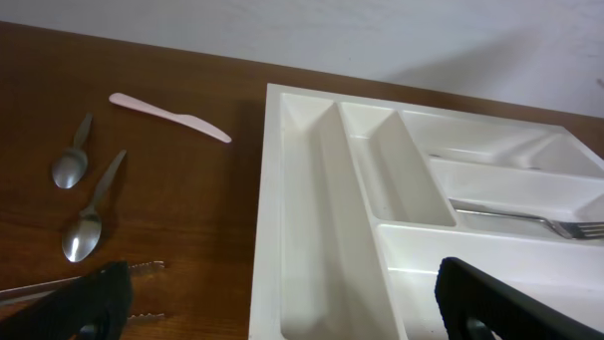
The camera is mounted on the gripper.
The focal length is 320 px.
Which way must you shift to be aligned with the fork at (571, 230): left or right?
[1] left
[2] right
2
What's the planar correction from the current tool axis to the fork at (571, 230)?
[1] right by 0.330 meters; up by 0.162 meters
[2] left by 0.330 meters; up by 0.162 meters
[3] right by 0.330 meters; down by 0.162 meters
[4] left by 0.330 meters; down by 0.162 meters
3
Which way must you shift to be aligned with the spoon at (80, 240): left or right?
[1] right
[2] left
2
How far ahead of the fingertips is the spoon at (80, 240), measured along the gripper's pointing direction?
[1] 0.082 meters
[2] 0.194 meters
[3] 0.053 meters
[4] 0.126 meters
4
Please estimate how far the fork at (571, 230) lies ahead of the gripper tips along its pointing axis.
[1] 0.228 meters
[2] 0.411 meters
1
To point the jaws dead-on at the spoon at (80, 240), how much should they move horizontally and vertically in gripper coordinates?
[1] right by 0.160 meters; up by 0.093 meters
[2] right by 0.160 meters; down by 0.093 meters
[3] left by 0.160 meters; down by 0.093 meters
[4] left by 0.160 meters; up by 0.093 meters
3
